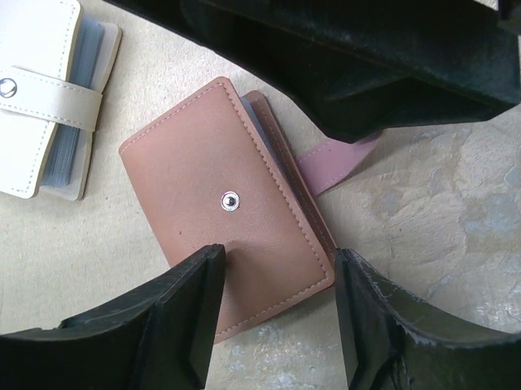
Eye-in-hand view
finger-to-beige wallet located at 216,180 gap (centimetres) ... 4.3
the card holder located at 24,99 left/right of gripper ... left
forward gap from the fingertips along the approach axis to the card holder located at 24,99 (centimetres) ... 7.3
